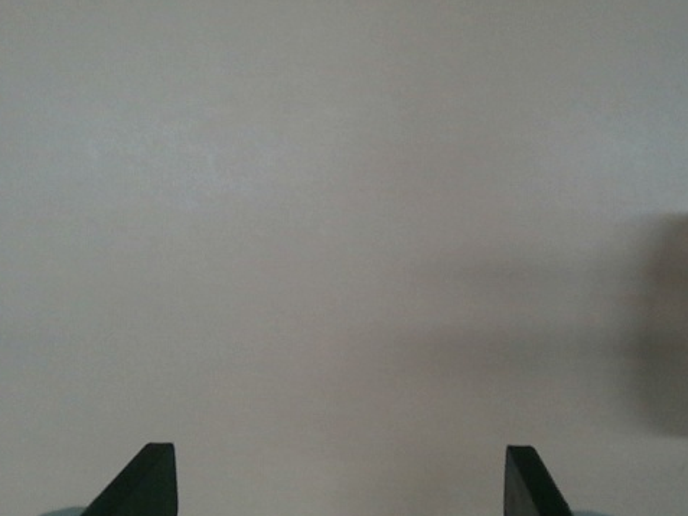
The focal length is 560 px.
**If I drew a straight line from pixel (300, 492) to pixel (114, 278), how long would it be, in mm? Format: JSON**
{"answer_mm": 317}

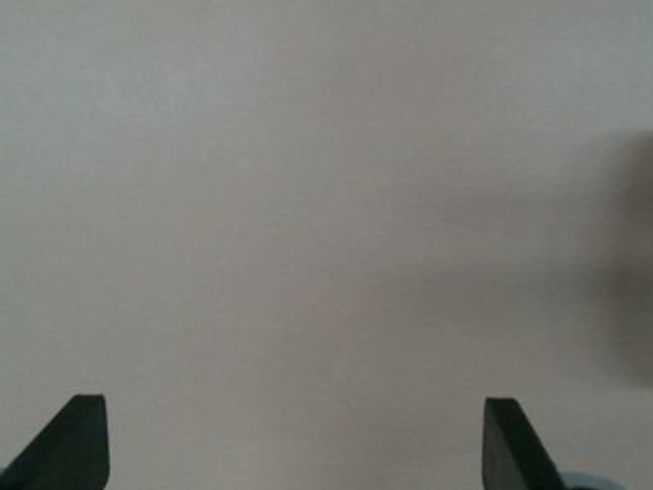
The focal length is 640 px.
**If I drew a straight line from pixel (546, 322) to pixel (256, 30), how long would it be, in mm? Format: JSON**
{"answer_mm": 396}

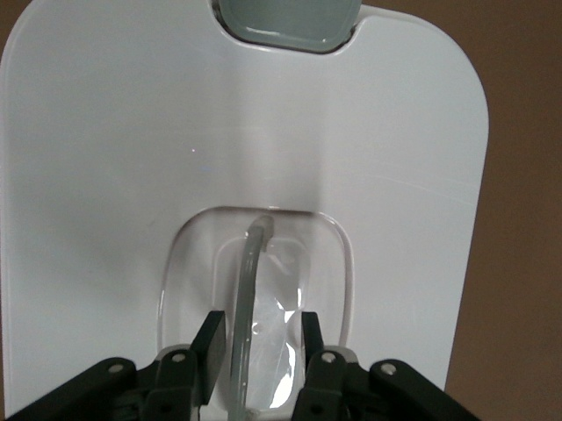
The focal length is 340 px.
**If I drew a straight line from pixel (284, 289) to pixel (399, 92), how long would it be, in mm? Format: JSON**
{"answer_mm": 113}

